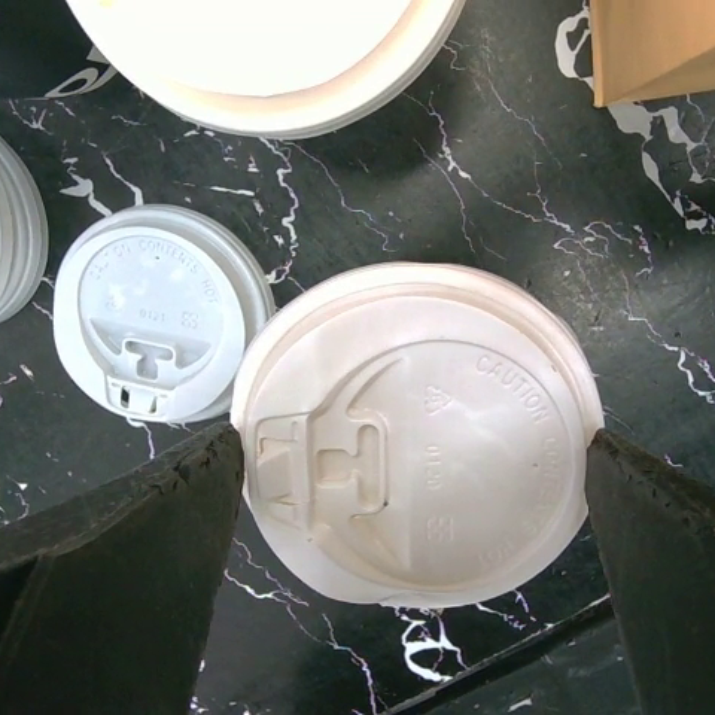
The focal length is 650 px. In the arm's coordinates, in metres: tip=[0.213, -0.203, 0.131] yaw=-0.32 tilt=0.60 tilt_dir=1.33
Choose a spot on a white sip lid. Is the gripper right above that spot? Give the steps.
White sip lid: at (417, 417)
Spot straight below the gripper: (411, 440)
Gap right in the picture: about 0.002 m
Gap up in the picture: about 0.007 m
Picture right, in the arm's axes = (cos(yaw), sin(yaw)) = (cos(-0.32), sin(-0.32)) = (0.949, -0.315)
Picture up, in the arm's axes = (-sin(yaw), cos(yaw)) = (0.315, 0.949)
Move = gap right * picture right + gap up * picture up = 0.002 * (0.949, -0.315) + 0.007 * (0.315, 0.949) = (0.004, 0.006) m
Target = tip + move = (0.213, -0.203) + (0.004, 0.006) = (0.217, -0.197) m
Length of the move = sqrt(0.004^2 + 0.006^2) = 0.007 m
Lined up (within 0.02 m)? 0.007 < 0.02, so yes
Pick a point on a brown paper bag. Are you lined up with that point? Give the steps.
Brown paper bag: at (672, 45)
Spot straight below the gripper: (411, 440)
Gap right in the picture: about 0.058 m
Gap up in the picture: about 0.088 m
Picture right, in the arm's axes = (cos(yaw), sin(yaw)) = (cos(-0.32), sin(-0.32)) = (0.949, -0.315)
Picture up, in the arm's axes = (-sin(yaw), cos(yaw)) = (0.315, 0.949)
Move = gap right * picture right + gap up * picture up = 0.058 * (0.949, -0.315) + 0.088 * (0.315, 0.949) = (0.083, 0.065) m
Target = tip + move = (0.213, -0.203) + (0.083, 0.065) = (0.296, -0.138) m
Length of the move = sqrt(0.083^2 + 0.065^2) = 0.105 m
Lined up (within 0.02 m)? 0.105 >= 0.02, so no
